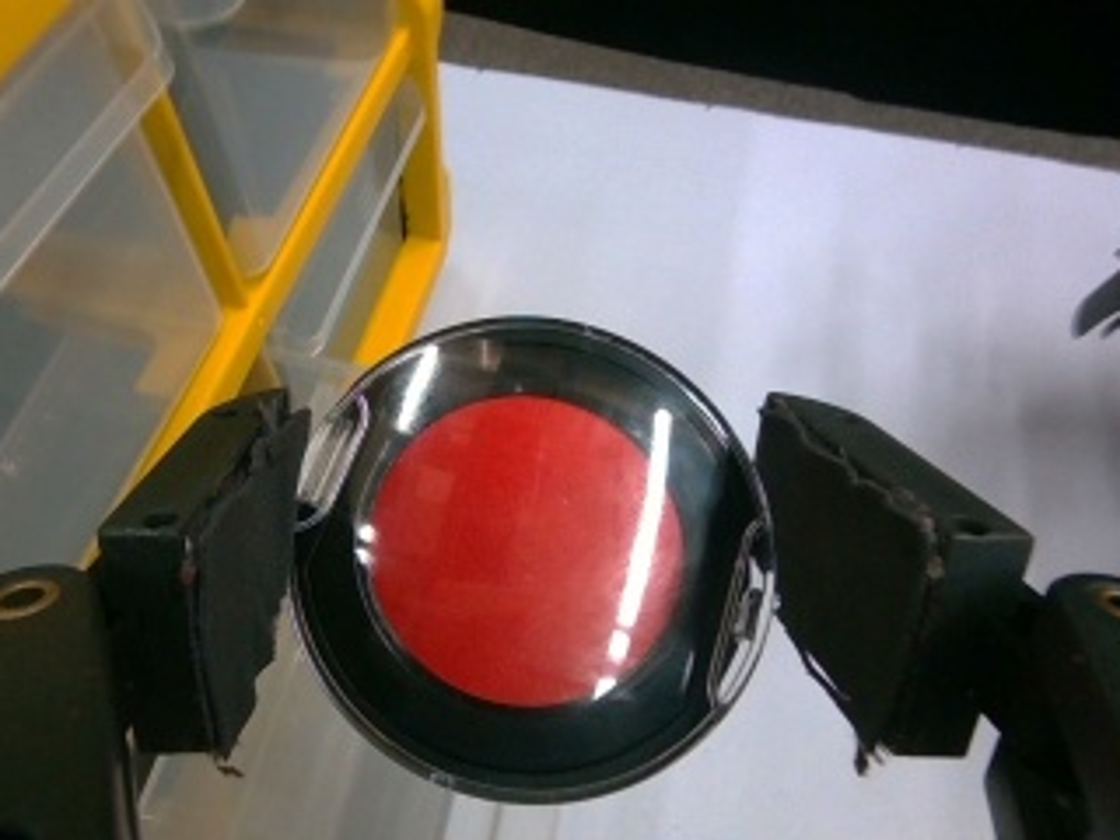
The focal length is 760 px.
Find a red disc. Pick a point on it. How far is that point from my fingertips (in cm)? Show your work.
Where the fingertips would meet: pixel (519, 470), depth ≈ 11.4 cm
Red disc: pixel (519, 533), depth ≈ 8.2 cm
Forward = object depth − fingertip depth = 8.2 − 11.4 = -3.2 cm
Right of the fingertips ≈ -0.3 cm
Down from the fingertips ≈ 0.5 cm
Total distance = √(forward² + right² + down²) = √((-3.2)² + (-0.3)² + 0.5²) = 3.3 cm
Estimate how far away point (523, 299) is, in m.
0.340
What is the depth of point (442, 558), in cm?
8.1
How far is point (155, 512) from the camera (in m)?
0.068
